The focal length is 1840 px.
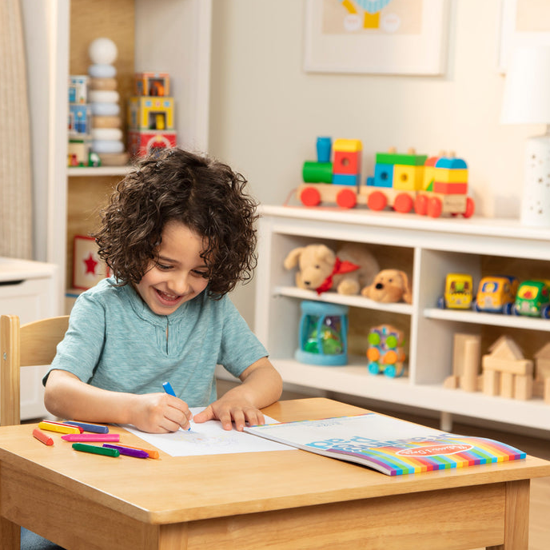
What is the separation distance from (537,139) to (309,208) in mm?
1103

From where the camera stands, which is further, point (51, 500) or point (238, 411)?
point (238, 411)

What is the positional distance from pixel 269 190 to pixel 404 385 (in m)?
1.39

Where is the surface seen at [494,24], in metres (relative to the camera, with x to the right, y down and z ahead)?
(0.70, -0.79, 5.82)

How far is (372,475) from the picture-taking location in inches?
77.1

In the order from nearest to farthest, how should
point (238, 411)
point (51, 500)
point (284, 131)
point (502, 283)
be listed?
point (51, 500) → point (238, 411) → point (502, 283) → point (284, 131)

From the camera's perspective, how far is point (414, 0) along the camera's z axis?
19.9ft

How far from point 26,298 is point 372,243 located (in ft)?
4.23

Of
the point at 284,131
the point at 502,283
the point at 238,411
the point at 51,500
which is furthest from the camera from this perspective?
the point at 284,131

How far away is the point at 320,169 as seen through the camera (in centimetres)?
632

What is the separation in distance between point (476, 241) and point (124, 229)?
2803 mm

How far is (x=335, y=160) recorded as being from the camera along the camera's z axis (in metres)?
6.26

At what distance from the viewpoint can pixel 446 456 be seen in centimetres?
207

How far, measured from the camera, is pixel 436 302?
18.6ft

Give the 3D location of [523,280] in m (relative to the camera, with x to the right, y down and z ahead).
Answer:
(0.79, 0.02, 5.84)

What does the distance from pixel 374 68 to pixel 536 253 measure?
1.39m

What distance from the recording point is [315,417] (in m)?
2.51

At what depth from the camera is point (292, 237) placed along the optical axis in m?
6.31

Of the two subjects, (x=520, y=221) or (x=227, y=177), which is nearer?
(x=227, y=177)

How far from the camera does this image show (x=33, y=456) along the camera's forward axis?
78.0 inches

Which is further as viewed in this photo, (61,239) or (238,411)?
(61,239)

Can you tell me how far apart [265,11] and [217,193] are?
4174mm

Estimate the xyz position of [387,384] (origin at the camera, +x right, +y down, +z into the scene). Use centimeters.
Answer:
(35, 34, 577)
